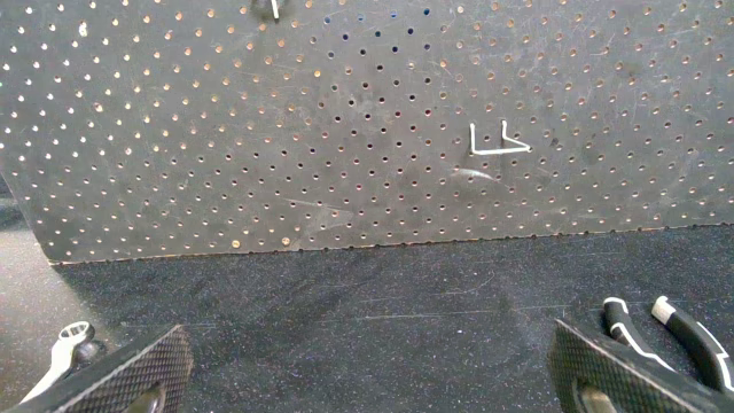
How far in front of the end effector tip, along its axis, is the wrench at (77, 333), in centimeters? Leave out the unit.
14.3

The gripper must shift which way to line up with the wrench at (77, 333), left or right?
left

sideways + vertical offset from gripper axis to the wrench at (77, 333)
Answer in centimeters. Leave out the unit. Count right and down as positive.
[-24.6, 15.8]

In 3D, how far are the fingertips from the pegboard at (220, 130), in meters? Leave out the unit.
0.284

